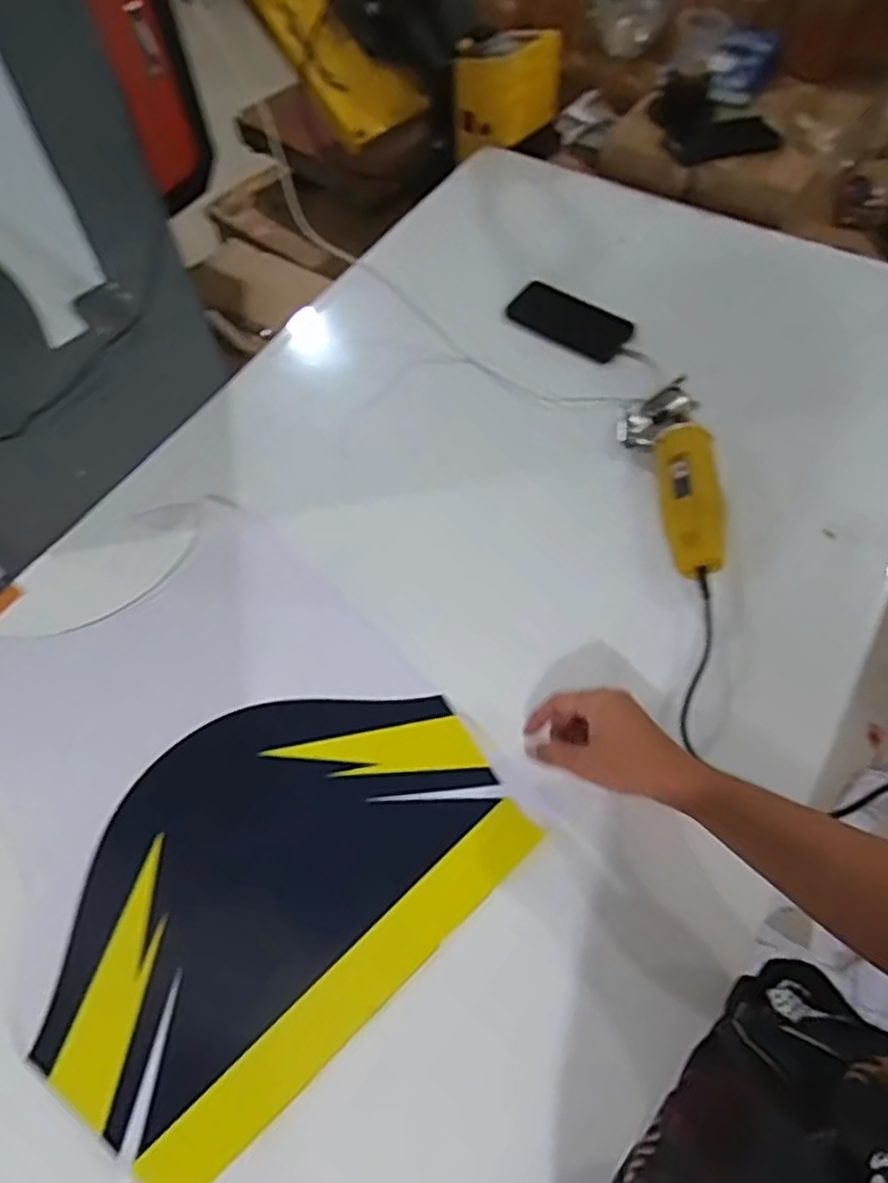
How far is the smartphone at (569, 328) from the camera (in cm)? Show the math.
Opposite edges: (514, 297), (624, 347)
Physical size parallel to the image plane ≈ 16.2 cm
Size in pixels = √((624 - 514)² + (347 - 297)²) = 121 px
Focal length ≈ 720 px
Depth = focal length · physical size / size in pixels = 720 · 16.2 / 121 = 96.4 cm
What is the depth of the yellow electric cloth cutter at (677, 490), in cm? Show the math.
Opposite edges: (645, 398), (721, 568)
Physical size parallel to the image plane ≈ 20.3 cm
Size in pixels = √((721 - 645)² + (568 - 398)²) = 186 px
Depth = focal length · physical size / size in pixels = 720 · 20.3 / 186 = 78.6 cm
